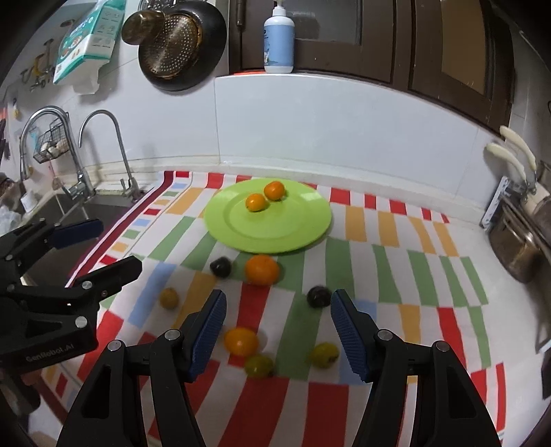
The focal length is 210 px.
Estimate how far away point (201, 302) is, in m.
0.242
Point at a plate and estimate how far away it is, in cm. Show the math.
Position in the image: (291, 222)
Edge pixels: (204, 216), (331, 216)
Size in the image = 331 - 204 = 127 px
Physical size: about 21.7 cm
Distance = focal length * physical size / size in the image = 210 * 21.7 / 127 = 35.9 cm
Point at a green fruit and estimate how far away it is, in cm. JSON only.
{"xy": [326, 352], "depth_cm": 17.9}
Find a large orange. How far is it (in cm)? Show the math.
Position in the image: (261, 269)
Edge pixels: (244, 270), (279, 270)
Size in the image = 279 - 244 = 35 px
Physical size: about 4.3 cm
Distance = focal length * physical size / size in the image = 210 * 4.3 / 35 = 25.8 cm
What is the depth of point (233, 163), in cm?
45.9
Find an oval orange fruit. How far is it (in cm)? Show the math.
Position in the image: (255, 202)
Edge pixels: (245, 202), (266, 202)
Size in the image = 266 - 245 = 21 px
Physical size: about 3.7 cm
Distance = focal length * physical size / size in the image = 210 * 3.7 / 21 = 37.0 cm
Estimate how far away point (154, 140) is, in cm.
44.5
